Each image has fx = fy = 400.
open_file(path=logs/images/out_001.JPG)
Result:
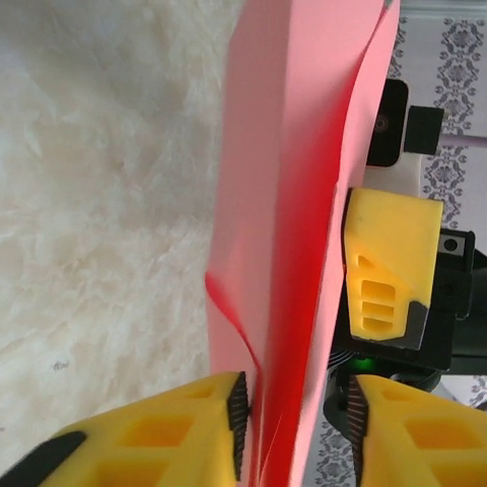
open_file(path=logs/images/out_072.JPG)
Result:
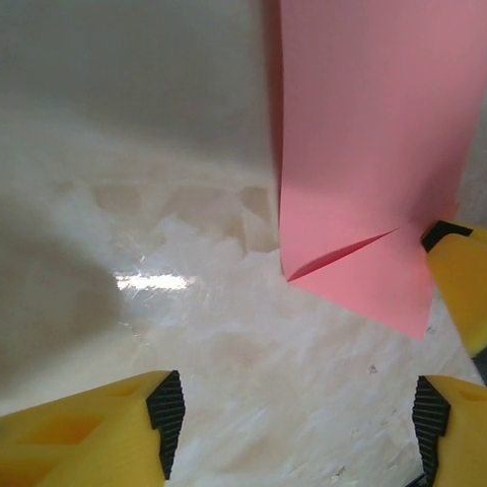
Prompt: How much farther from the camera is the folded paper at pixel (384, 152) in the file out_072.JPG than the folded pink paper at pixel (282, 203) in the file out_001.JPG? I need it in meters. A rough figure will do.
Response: 0.04m

